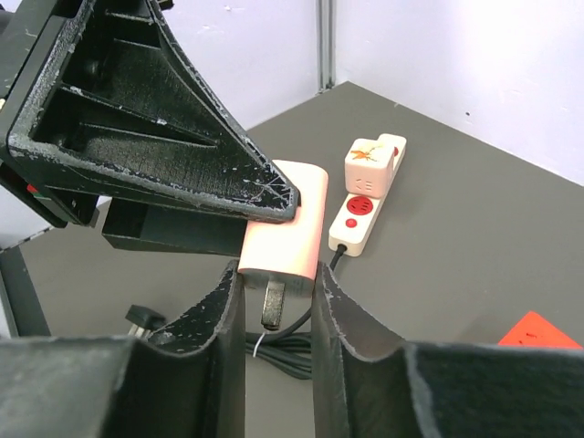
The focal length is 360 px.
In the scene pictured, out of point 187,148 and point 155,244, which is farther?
point 155,244

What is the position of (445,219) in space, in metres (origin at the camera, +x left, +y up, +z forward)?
(-0.219, 0.004, 0.508)

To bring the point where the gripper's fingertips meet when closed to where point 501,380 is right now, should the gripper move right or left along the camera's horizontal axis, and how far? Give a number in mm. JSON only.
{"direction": "right", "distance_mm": 23}

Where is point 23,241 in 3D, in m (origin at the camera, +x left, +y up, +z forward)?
(0.440, -0.032, 0.578)

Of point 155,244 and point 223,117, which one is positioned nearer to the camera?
point 223,117

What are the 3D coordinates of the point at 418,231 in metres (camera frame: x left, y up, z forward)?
(-0.176, -0.013, 0.497)

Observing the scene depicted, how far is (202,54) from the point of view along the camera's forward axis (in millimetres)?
632

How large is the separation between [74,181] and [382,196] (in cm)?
44.3

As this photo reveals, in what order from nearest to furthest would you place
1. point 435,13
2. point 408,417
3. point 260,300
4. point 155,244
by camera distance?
point 408,417, point 155,244, point 260,300, point 435,13

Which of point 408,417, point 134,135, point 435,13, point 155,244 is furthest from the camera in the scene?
point 435,13

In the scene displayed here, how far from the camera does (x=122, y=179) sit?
104 millimetres

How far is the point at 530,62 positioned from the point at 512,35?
0.047 metres

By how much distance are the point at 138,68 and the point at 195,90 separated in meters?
0.022

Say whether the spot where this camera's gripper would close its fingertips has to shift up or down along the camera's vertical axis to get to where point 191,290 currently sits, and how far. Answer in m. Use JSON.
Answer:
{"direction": "down", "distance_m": 0.068}

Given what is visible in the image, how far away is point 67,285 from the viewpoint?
478 mm

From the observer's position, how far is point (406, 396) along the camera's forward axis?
1.43 inches

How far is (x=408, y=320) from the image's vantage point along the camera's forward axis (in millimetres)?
409

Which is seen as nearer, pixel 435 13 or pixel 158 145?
pixel 158 145

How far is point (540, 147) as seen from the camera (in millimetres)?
557

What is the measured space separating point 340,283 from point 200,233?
31.7 cm

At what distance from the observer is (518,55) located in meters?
0.516

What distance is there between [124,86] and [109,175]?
0.038m

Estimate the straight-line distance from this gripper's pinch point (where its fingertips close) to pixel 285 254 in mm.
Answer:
34

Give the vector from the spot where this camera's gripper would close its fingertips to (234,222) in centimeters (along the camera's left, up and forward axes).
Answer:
(2.2, 2.0, 1.1)

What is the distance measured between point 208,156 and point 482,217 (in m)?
0.489

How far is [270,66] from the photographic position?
73.4cm

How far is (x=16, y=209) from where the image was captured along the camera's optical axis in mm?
576
